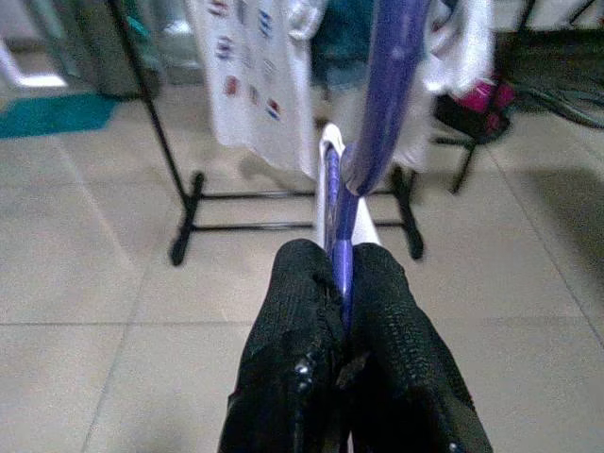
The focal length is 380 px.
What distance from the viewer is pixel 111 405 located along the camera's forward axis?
2.626 feet

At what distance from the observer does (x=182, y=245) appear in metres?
1.03

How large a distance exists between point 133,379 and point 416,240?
77.0cm

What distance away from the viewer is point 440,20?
663 millimetres

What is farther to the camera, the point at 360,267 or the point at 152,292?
the point at 152,292

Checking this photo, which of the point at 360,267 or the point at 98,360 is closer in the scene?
the point at 360,267

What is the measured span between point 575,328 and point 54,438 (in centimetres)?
117.3

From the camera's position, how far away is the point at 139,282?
992mm

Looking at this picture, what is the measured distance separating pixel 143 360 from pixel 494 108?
41.15 inches

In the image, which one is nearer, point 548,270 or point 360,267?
point 360,267

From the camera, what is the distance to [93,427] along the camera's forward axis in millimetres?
776

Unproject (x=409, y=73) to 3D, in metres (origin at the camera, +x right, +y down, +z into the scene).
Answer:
(0.016, -0.023, 0.058)

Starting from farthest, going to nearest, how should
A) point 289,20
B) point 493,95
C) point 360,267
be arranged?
point 493,95
point 289,20
point 360,267

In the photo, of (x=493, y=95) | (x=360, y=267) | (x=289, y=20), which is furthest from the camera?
(x=493, y=95)

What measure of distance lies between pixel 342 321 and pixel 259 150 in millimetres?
924

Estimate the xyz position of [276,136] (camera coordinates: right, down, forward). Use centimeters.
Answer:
(-6.5, -20.0, 86.9)

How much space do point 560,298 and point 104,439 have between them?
1.09 meters

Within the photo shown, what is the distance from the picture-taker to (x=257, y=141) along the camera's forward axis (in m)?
0.95

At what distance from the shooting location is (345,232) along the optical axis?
3.10 inches

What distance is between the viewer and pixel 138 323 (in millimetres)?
916

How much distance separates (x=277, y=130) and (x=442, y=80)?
358 millimetres

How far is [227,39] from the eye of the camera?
82.5cm

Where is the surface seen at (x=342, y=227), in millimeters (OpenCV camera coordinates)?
(8, 1, 77)
